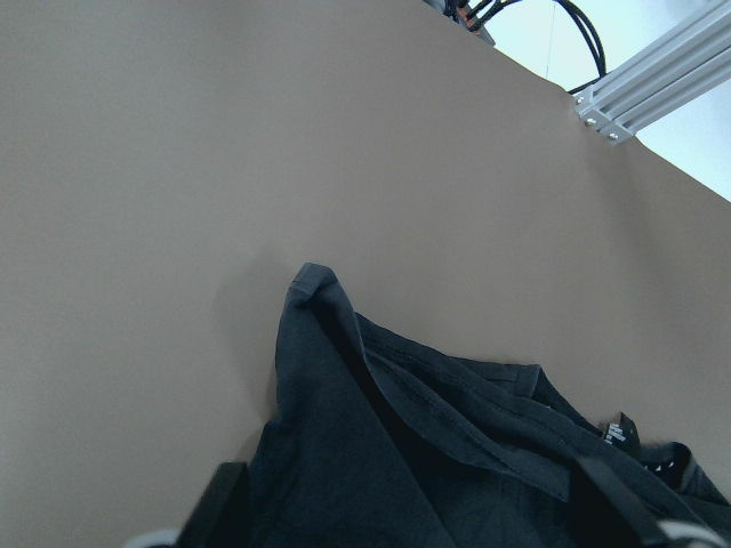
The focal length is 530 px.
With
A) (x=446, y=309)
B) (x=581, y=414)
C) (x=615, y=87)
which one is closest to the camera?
(x=446, y=309)

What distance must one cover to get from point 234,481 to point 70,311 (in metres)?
0.218

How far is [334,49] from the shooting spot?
17.16 inches

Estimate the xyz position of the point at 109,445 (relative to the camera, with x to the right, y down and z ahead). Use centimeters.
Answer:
(-14.4, 9.5, 29.1)

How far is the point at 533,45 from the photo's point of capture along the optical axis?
697 millimetres

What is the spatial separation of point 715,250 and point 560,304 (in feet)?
0.917

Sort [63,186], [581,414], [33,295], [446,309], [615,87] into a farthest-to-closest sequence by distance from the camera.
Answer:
[615,87], [581,414], [446,309], [63,186], [33,295]

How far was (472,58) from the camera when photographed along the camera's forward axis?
1.674 ft

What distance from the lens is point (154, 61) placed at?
1.187ft

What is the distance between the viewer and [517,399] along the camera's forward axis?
1.342ft

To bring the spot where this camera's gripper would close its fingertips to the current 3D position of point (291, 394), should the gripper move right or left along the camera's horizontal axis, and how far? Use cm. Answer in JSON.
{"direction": "left", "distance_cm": 6.2}

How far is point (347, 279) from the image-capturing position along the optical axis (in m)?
0.384

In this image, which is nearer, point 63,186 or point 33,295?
point 33,295

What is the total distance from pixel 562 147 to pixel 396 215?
0.733 ft

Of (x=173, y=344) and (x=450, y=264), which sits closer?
(x=173, y=344)

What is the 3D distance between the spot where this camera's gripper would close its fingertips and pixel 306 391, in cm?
18.5

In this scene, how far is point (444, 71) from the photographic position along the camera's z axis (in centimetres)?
48.9

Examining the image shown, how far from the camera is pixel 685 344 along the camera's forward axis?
1.783 ft

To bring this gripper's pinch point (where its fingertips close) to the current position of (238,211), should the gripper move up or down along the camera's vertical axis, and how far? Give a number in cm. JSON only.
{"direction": "up", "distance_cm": 10.0}

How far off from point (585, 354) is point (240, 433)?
1.010 ft

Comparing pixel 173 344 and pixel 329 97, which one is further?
pixel 329 97

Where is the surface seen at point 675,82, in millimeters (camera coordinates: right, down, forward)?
(280, -175, 483)

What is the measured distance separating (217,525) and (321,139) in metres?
0.331

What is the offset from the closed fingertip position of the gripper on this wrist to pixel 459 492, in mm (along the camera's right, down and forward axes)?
(51, 97, 213)

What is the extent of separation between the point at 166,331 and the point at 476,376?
8.74 inches

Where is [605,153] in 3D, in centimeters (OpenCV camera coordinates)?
(25.2, -12.8, 56.5)

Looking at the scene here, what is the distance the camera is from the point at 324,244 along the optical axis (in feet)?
1.259
